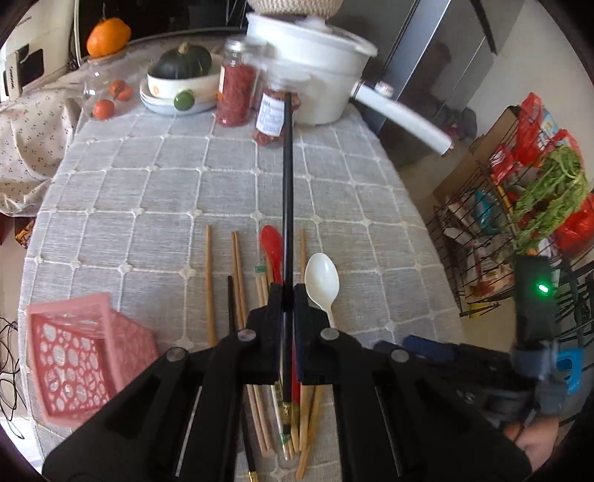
Relative to the camera, the spot at (250, 357) sits at a depth of 0.07 metres.
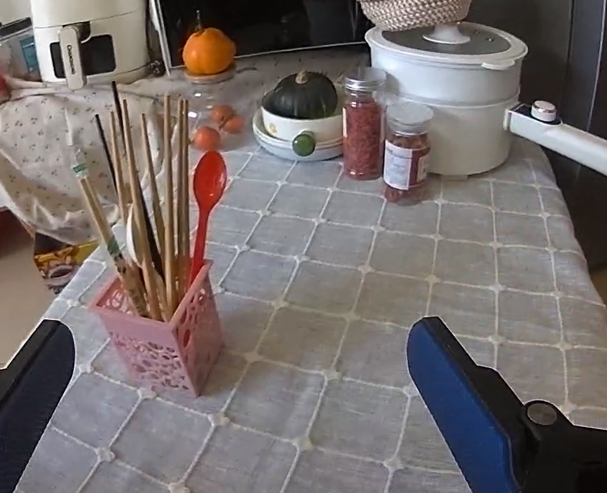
Relative to the camera, the spot at (504, 311) sits at a depth of 0.41 metres.
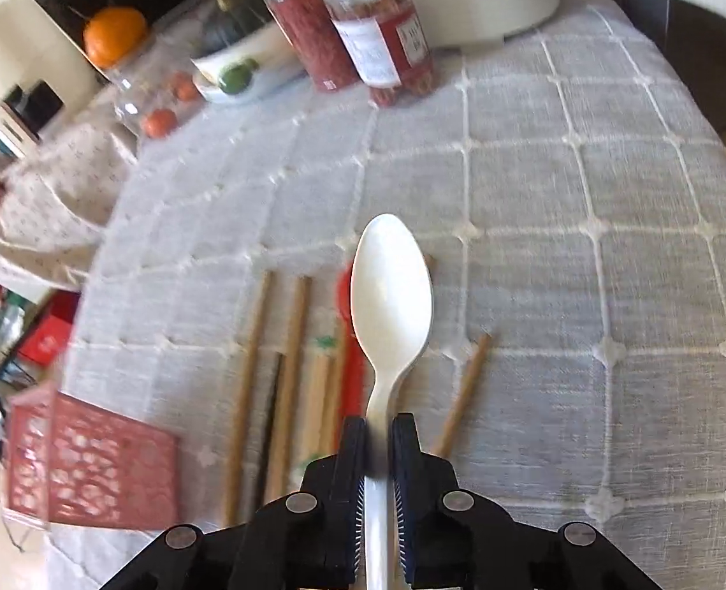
Relative to the camera, the spot at (617, 76) sits at a depth of 0.22 metres.
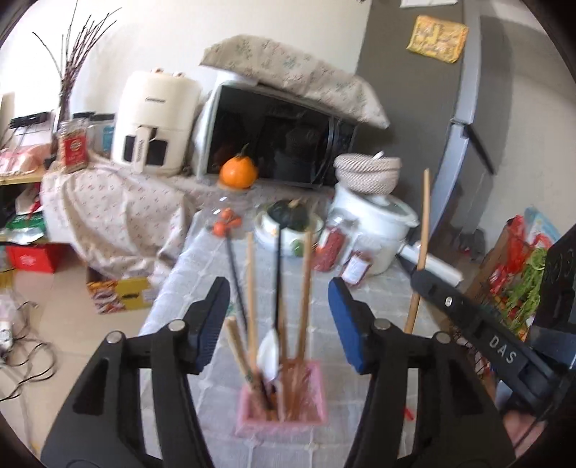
Relative to the camera, the spot at (263, 303) sits at a depth of 0.38 metres.
